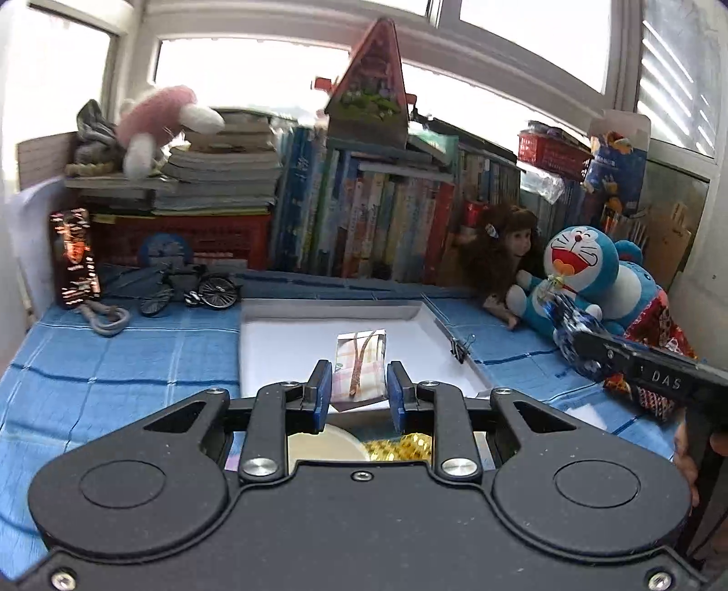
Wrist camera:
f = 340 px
1. What is the depth value of the white tray at <291, 337>?
(1) 26.2 inches (2) 18.7 inches
(2)
2. What depth does the camera see the spot at pixel <556, 394> at?
(1) 34.9 inches (2) 17.5 inches (3) 8.8 inches (4) 69.7 inches
(2)
3. how far is it the white tray at <291, 337> to the spot at pixel <397, 177>
(1) 25.7 inches (2) 15.1 inches
(2)
4. I need to know: is the spot at pixel <343, 295> over 40 inches from the camera?
(1) No (2) Yes
(1)
